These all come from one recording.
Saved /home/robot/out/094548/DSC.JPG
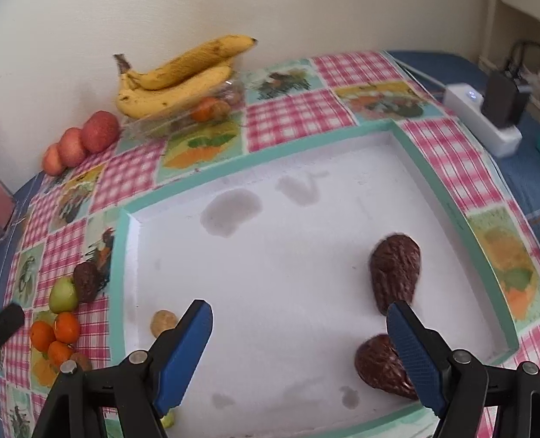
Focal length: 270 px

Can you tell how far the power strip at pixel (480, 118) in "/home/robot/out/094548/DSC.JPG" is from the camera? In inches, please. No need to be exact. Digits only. 9
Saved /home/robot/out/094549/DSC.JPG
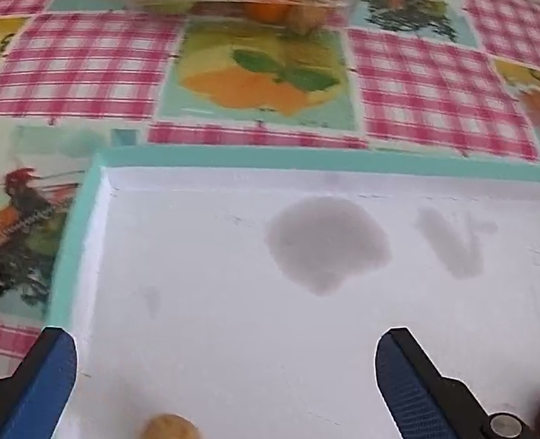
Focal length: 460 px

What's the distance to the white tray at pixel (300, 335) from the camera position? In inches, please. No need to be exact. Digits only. 8
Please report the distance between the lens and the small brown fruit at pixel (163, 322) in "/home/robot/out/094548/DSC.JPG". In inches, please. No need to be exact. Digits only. 7
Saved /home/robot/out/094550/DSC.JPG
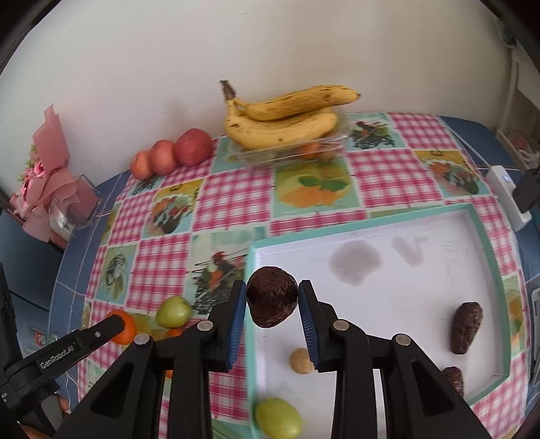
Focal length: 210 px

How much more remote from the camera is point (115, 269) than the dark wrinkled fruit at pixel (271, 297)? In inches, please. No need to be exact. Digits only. 8
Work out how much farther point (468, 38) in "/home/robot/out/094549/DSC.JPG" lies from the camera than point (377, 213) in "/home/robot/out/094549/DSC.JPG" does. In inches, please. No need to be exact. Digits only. 4
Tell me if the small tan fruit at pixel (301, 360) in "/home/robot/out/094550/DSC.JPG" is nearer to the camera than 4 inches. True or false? False
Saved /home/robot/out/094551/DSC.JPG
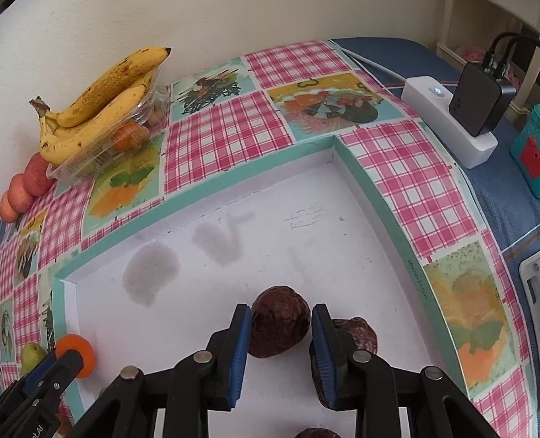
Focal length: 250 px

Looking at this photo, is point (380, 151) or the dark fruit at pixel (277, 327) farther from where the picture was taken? point (380, 151)
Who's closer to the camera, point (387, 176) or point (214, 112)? point (387, 176)
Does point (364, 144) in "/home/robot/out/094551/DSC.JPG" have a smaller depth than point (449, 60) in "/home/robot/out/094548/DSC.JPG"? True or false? True
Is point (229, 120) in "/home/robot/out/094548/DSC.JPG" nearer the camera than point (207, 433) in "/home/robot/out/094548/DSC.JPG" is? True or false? False
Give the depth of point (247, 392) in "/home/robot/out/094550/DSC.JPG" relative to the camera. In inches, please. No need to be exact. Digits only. 7
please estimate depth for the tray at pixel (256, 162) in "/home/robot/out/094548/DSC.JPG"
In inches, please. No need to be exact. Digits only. 10
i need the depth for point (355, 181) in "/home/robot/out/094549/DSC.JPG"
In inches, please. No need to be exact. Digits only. 9
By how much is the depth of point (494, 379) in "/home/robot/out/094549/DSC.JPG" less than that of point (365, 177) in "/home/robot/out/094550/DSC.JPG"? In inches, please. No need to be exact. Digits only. 3
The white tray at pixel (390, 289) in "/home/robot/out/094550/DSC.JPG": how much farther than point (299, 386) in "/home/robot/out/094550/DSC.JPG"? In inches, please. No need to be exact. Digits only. 1
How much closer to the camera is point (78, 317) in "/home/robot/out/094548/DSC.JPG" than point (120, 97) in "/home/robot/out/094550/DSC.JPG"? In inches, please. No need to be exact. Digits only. 4
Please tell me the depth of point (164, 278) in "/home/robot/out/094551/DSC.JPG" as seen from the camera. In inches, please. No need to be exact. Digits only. 7
